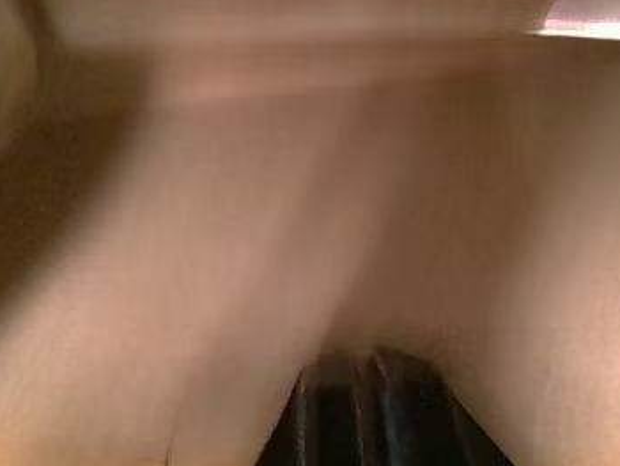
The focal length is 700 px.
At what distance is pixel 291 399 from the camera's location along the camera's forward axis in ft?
0.250

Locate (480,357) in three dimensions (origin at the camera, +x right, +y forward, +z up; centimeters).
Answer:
(2.6, 10.6, -1.9)

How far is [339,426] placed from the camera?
73 mm

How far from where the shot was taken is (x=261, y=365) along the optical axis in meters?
0.097

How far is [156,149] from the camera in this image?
0.117m

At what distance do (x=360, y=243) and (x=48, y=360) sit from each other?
0.052 meters

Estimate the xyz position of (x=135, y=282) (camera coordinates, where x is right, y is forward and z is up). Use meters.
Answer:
(-0.027, 0.105, -0.008)

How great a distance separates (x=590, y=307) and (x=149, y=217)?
0.069 metres

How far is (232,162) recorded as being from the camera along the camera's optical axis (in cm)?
11.8

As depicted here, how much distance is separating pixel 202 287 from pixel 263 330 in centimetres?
1.3

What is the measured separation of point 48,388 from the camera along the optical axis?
9.5 cm

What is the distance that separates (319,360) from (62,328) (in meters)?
0.038

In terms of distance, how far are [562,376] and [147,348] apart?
62 mm

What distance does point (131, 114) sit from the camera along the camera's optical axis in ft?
0.391

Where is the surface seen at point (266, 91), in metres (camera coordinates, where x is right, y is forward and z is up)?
(-0.008, 0.122, 0.024)

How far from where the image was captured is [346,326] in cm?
9.6

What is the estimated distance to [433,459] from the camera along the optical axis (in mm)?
69

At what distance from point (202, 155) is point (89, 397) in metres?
0.044
